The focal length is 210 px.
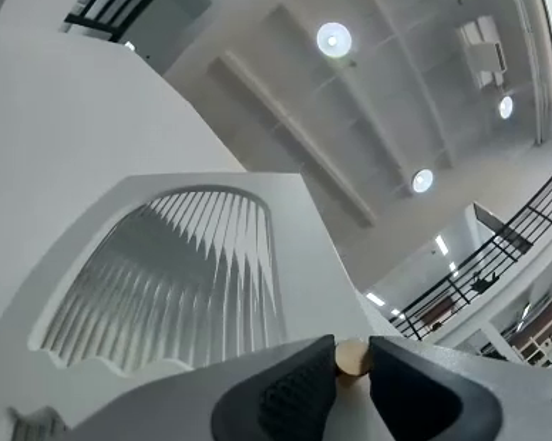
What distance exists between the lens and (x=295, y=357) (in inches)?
3.15

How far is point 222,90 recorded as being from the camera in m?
3.639

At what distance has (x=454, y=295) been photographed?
3156mm

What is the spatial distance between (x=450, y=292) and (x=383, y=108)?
160.55 inches

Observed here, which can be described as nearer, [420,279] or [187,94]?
[187,94]

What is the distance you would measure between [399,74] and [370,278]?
483.8 cm

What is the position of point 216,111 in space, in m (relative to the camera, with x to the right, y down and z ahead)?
(-1.136, -1.936, 3.830)

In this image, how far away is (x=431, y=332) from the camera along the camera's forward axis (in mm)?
3061

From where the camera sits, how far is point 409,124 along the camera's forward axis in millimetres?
3696

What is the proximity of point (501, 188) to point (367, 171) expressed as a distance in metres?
3.471

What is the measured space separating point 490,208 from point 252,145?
5.535m

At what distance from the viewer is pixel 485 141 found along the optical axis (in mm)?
3597

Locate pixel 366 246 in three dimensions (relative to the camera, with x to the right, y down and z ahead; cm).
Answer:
(232.1, 68.8, 521.0)

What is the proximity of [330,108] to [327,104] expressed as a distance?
0.096 metres

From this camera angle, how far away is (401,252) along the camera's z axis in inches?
187.47

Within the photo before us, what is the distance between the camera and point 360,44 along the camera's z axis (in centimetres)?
302.3

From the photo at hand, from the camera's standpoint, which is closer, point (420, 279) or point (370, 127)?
point (370, 127)

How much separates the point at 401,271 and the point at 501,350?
3249 mm

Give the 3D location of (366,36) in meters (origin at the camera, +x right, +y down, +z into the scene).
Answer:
(1.314, -3.310, 2.920)

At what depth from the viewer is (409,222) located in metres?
4.756
